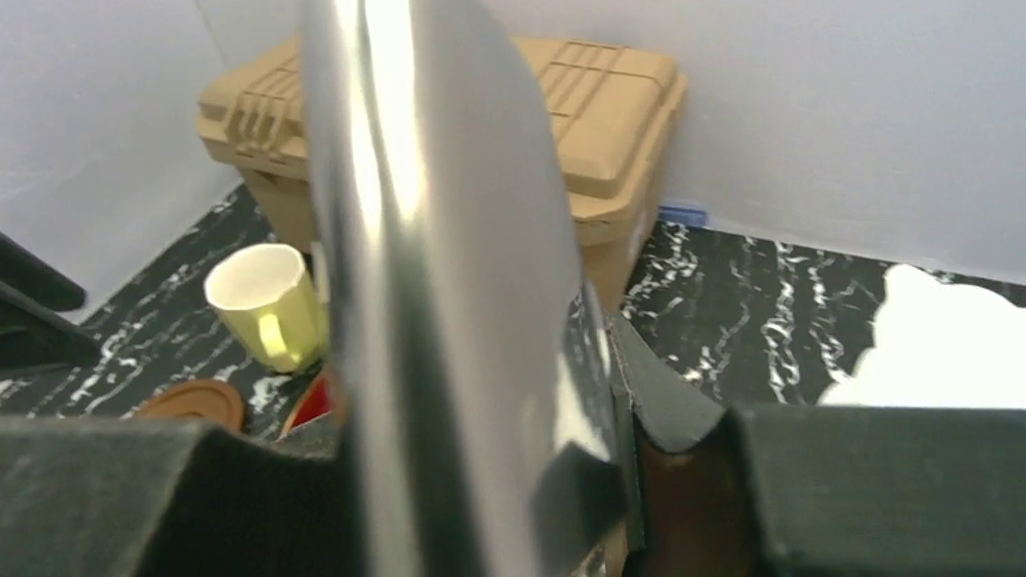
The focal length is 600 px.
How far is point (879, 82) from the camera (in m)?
0.567
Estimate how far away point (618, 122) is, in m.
0.496
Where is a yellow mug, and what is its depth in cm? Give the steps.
Position in the image: (258, 287)
Edges: (233, 253), (318, 357)
Span in pixels = sqrt((318 - 233)^2 + (357 - 253)^2) = 134 px
Real span: about 12.3 cm
Depth = focal length * real span / span in pixels = 600 * 12.3 / 134 = 55.1 cm
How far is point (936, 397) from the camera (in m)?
0.249
